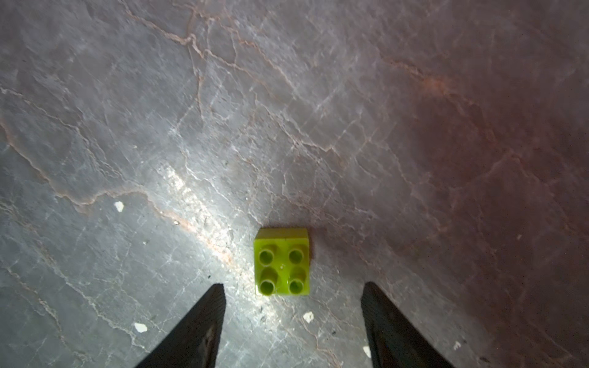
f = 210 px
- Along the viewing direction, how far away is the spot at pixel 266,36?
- about 126 millimetres
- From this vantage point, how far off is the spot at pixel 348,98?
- about 128 millimetres
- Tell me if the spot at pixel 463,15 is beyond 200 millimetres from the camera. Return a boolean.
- false
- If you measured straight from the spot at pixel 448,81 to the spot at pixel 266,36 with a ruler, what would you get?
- about 114 millimetres
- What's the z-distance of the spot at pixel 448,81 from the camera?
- about 127 millimetres
